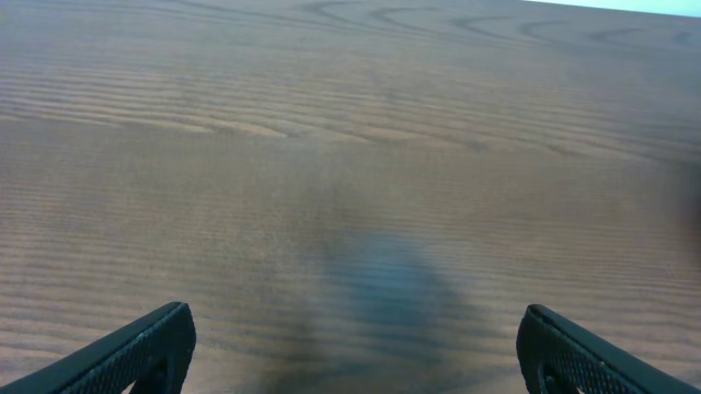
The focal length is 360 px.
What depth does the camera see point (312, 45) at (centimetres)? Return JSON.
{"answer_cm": 40.2}
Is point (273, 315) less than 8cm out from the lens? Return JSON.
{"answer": false}
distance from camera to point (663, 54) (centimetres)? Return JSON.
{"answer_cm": 47.8}
